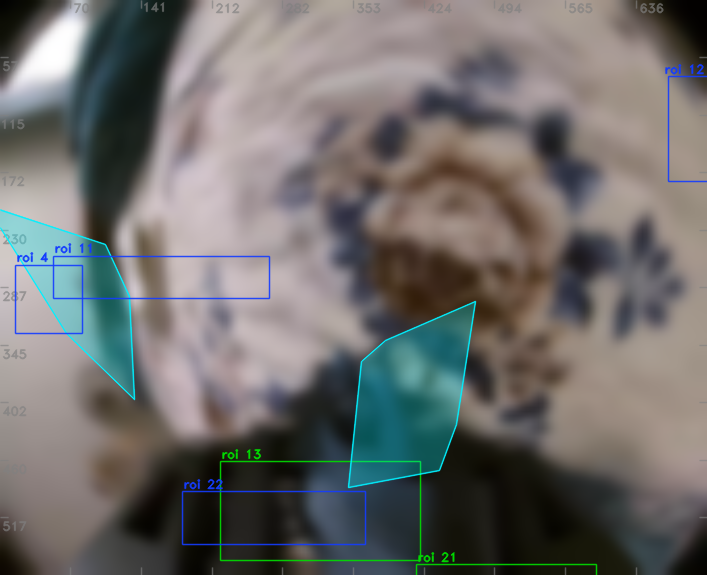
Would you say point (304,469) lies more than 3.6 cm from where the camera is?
Yes.
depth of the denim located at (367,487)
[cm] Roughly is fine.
7 cm.
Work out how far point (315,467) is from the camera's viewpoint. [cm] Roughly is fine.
8 cm.
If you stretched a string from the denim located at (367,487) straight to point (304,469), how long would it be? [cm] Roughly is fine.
2 cm.
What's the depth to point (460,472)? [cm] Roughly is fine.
6 cm.
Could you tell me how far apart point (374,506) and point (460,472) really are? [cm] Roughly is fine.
3 cm.
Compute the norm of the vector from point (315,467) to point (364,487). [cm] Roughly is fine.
2 cm.
